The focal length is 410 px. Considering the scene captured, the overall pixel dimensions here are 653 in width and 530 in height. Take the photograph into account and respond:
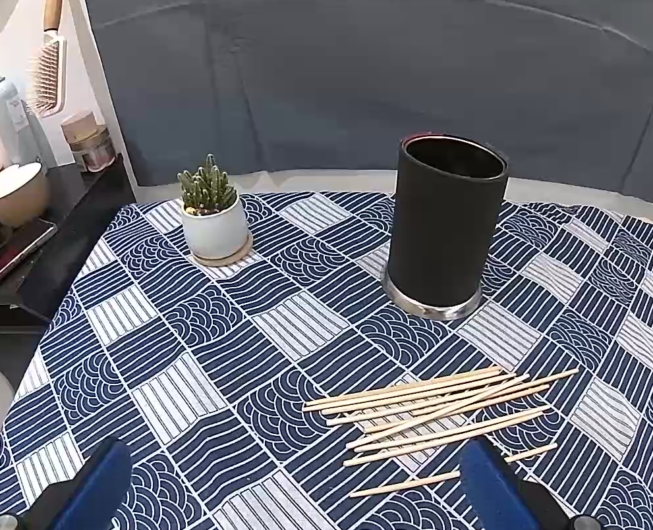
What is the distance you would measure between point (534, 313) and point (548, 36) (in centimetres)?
43.8

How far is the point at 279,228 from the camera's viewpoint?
547mm

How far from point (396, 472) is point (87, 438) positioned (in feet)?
0.916

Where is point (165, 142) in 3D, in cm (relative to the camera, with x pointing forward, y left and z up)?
(62.4, 26.4, 21.4)

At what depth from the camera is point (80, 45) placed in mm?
498

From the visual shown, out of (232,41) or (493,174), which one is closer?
(493,174)

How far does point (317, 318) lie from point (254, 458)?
0.165 meters

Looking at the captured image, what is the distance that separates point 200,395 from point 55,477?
6.47 inches

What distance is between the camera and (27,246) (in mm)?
416

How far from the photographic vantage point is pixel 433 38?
51.8cm

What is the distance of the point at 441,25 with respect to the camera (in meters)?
0.503

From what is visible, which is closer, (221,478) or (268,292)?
(221,478)

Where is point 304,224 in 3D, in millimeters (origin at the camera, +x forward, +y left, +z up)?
(550, 30, 55)

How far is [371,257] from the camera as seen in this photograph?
496mm

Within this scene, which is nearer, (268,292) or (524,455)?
(524,455)

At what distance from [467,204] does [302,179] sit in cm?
38.5

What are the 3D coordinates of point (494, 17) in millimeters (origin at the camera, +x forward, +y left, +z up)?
(487, -253, 378)

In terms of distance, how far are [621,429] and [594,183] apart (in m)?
0.525

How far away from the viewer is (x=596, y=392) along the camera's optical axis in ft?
1.102

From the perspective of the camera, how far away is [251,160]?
0.653 meters

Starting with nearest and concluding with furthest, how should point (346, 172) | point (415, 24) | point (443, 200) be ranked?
point (443, 200)
point (415, 24)
point (346, 172)

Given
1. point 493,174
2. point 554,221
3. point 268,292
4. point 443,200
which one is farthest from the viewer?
point 554,221

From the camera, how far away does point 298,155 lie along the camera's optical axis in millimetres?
649
